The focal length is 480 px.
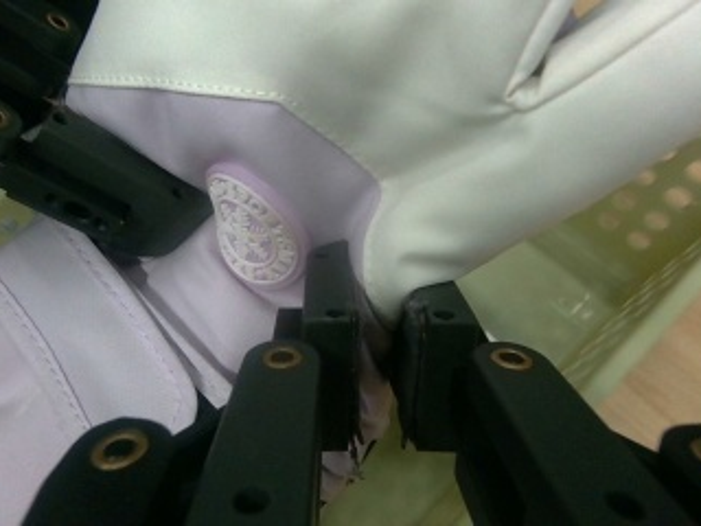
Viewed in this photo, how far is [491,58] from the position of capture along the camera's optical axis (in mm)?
74

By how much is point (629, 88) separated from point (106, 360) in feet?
0.346

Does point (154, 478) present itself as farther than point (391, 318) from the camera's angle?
No

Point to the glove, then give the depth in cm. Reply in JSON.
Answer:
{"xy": [318, 66], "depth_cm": 7.6}

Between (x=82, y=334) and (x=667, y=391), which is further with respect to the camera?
(x=667, y=391)

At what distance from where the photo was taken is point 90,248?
101 millimetres

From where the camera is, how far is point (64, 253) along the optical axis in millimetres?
104

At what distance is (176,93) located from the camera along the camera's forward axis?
8.2 cm

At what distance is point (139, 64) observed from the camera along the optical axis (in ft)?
0.266

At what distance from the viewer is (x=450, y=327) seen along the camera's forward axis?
0.261 ft

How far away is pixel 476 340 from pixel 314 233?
0.038 meters

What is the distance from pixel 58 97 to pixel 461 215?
9.8 cm

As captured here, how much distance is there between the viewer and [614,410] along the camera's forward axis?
0.210 m

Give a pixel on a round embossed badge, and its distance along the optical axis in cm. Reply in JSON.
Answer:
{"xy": [255, 233], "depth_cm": 9.4}

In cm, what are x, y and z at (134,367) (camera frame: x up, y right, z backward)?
(-2.1, -4.4, -9.3)

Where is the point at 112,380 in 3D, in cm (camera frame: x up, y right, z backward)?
(-2.4, -4.8, -9.2)

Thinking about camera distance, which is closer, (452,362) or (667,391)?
(452,362)

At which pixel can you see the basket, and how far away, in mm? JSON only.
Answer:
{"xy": [658, 220], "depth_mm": 210}

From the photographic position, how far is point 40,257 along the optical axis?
107 millimetres
